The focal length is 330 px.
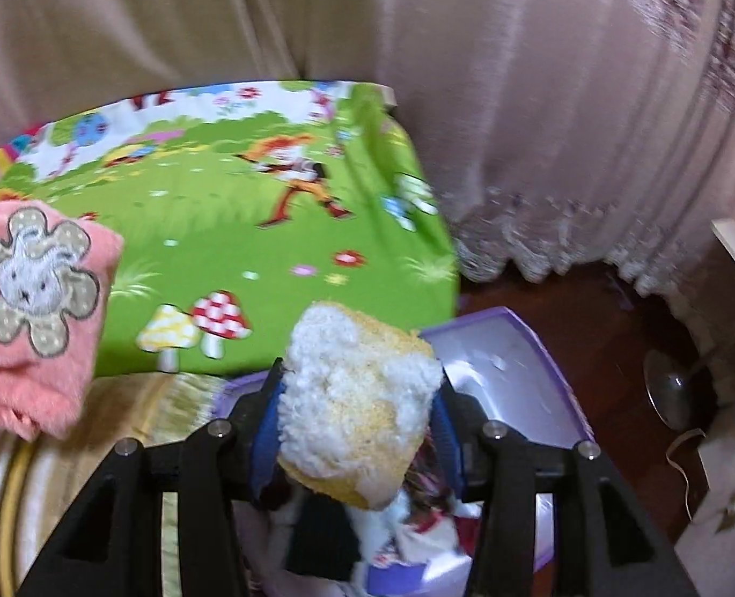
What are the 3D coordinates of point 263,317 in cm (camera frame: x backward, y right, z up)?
(-30.1, -9.8, -1.8)

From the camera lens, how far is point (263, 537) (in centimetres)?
20.4

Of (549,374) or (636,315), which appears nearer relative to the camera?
(549,374)

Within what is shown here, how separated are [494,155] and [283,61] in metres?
0.56

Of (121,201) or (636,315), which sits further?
(636,315)

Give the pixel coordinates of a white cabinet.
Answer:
[724,535]

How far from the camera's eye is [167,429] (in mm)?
185

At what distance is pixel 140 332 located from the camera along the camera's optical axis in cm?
26.6

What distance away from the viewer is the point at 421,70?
54.7 centimetres

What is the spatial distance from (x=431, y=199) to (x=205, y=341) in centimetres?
31.0

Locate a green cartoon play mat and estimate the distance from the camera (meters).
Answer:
(225, 224), 0.371 meters

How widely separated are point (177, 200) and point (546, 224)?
100.5 cm

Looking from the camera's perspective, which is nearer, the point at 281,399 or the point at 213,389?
the point at 281,399

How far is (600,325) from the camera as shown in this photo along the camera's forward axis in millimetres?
1185

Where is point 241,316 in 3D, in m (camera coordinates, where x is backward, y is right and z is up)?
(-0.297, -0.119, -0.018)

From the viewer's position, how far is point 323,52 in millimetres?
548

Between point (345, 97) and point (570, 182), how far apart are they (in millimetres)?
676

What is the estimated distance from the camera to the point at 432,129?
655 mm

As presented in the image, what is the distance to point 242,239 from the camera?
359 mm
